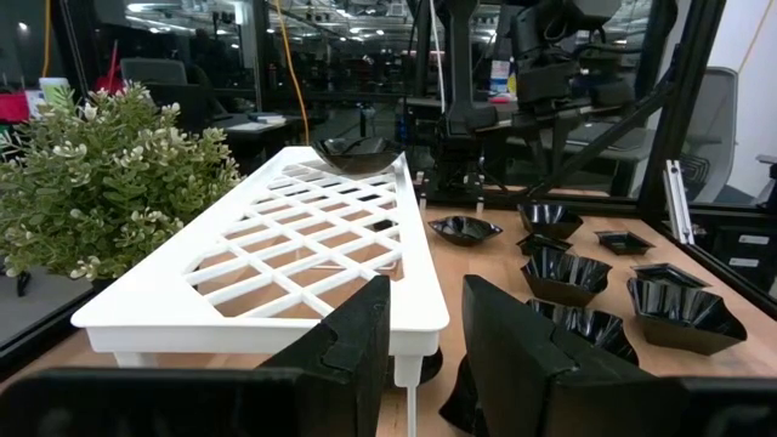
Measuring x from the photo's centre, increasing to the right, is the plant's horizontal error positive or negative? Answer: negative
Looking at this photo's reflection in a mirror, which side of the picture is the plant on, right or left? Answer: right
